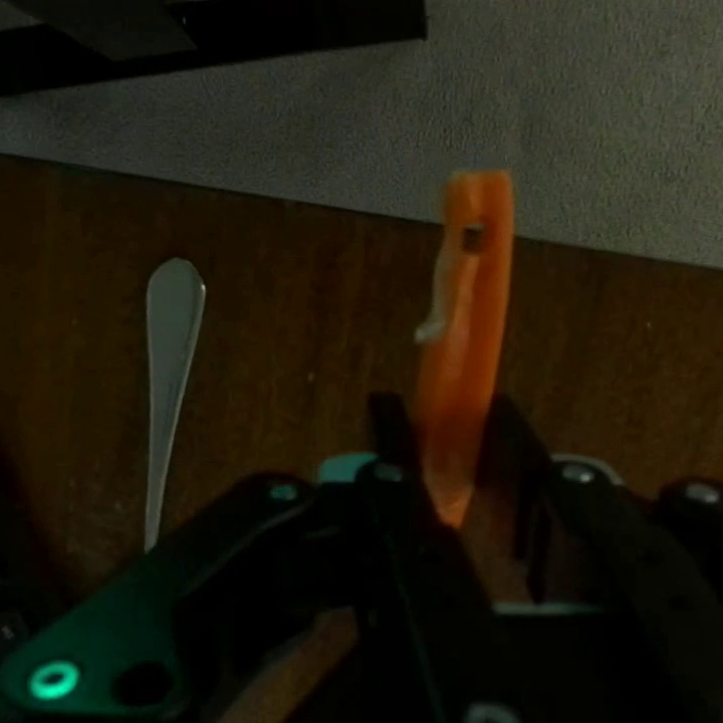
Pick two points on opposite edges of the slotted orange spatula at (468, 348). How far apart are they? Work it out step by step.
True size: about 1.8 cm
Edges: (416, 340), (501, 354)
Size in the image = sqrt((501 - 416)^2 + (354 - 340)^2) = 86 px
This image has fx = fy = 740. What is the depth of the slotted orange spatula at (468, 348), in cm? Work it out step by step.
Depth = focal length * true size / size in the image = 740 * 1.8 / 86 = 15.5 cm
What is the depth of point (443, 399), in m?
0.156
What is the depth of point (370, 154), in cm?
102.9
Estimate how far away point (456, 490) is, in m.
0.161
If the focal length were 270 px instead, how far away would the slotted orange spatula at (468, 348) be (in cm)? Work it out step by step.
Depth = focal length * true size / size in the image = 270 * 1.8 / 86 = 5.7 cm
